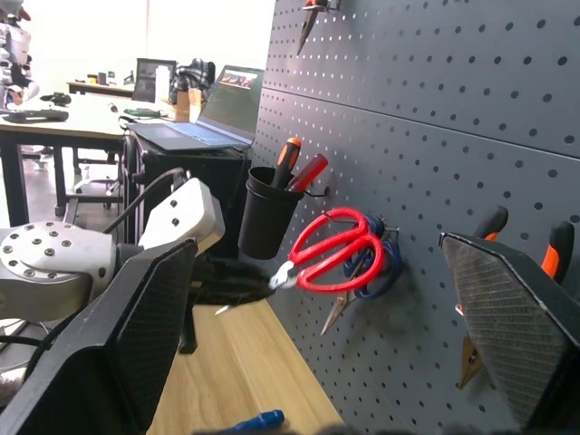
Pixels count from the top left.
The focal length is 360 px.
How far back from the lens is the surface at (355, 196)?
~42.8 cm
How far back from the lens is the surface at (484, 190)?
~28.0 cm
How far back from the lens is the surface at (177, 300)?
~8.9 cm
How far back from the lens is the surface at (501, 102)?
~26.9 cm
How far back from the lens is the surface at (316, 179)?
~50.6 cm
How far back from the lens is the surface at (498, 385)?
~7.9 cm
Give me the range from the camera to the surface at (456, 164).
~30.1 cm
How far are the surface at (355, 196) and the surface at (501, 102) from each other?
~18.9 cm
